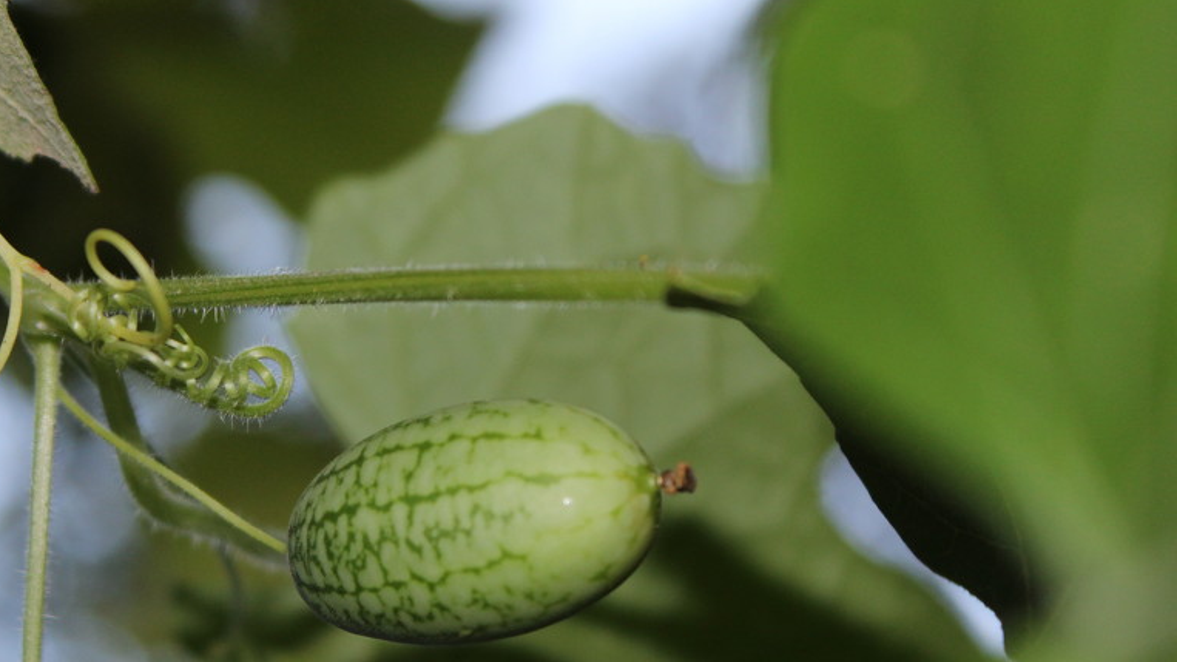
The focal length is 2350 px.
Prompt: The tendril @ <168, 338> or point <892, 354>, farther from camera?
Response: The tendril @ <168, 338> is further away.

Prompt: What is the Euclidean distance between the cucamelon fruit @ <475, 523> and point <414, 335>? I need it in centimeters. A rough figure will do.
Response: Just about 8 cm.

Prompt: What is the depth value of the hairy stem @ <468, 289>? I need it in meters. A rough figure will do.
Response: It's 0.15 m away.

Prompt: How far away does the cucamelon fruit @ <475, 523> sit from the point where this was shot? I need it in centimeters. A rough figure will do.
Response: It's 14 cm away.

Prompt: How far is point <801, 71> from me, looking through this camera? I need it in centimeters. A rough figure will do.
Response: Around 12 cm.

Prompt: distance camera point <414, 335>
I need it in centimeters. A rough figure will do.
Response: 22 cm.

